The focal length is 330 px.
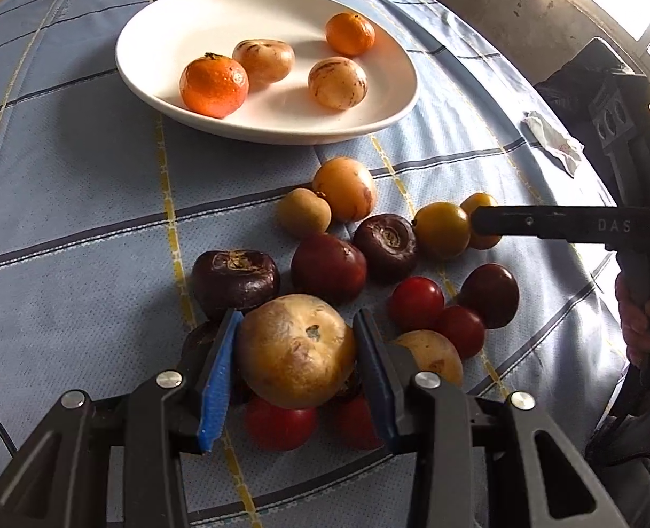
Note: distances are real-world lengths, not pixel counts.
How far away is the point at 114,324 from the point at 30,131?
0.597 ft

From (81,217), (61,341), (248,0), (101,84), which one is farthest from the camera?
(248,0)

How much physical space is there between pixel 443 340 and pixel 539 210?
0.095 metres

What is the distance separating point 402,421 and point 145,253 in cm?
15.5

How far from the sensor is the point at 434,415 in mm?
68

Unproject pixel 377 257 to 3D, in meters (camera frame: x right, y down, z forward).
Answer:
(0.029, -0.003, 0.180)

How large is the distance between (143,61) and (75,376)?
22.4 centimetres

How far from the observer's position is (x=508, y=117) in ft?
0.995

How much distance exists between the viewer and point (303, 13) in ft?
0.918

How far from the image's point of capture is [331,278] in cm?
15.5

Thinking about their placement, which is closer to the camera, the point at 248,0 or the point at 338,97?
the point at 338,97

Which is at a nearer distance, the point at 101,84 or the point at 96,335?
the point at 96,335

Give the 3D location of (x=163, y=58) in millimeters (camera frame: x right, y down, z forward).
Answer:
(-130, -167, 206)

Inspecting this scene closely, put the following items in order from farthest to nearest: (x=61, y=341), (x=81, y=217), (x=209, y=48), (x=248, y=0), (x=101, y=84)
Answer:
1. (x=248, y=0)
2. (x=209, y=48)
3. (x=101, y=84)
4. (x=81, y=217)
5. (x=61, y=341)

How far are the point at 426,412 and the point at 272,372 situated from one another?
0.048 metres

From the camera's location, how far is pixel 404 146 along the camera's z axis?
0.249m

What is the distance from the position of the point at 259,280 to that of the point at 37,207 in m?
0.160

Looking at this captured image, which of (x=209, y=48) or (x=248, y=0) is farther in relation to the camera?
(x=248, y=0)

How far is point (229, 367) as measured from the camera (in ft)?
0.308

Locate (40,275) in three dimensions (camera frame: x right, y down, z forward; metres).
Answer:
(-0.163, 0.011, 0.137)

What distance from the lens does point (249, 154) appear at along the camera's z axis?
207 mm

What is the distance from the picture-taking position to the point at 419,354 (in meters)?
0.146

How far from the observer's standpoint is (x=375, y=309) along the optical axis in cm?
18.4
